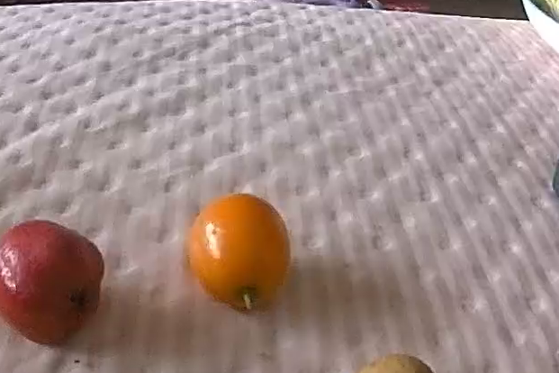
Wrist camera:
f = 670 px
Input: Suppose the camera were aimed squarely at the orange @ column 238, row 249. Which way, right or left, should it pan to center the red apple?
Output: left
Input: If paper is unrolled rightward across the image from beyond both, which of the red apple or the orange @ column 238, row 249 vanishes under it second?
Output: the orange
